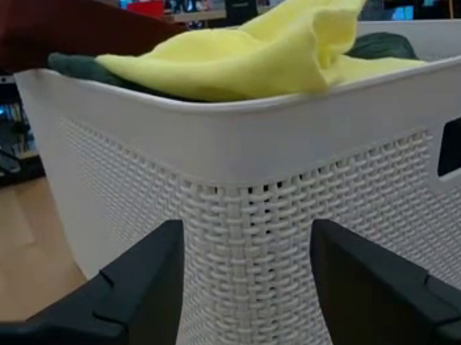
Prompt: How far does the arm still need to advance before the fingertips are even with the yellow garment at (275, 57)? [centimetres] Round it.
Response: 3 centimetres

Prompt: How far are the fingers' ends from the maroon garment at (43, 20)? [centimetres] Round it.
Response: 19 centimetres

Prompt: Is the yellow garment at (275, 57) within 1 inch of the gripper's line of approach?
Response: no

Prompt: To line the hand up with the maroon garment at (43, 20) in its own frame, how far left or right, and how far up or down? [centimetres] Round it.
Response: left 10 centimetres, up 5 centimetres

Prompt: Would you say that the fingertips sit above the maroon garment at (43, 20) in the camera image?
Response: no

